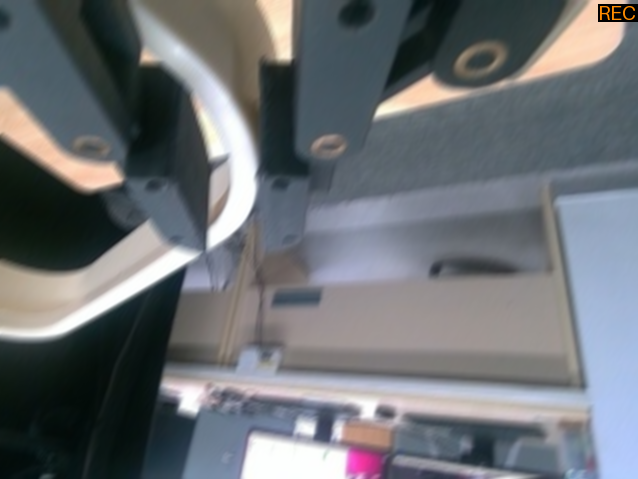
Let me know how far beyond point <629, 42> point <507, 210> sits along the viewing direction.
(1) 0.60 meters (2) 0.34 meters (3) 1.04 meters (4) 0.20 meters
1
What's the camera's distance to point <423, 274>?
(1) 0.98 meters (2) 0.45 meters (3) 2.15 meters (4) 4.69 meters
3
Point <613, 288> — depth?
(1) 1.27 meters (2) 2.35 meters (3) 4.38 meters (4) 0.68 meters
1
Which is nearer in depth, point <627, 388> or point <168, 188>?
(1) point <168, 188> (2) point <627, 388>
1
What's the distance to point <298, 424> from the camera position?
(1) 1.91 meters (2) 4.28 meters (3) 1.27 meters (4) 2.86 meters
1
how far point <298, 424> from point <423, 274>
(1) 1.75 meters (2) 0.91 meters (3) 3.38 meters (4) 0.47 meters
2
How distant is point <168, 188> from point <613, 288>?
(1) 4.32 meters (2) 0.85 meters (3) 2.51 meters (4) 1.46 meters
4
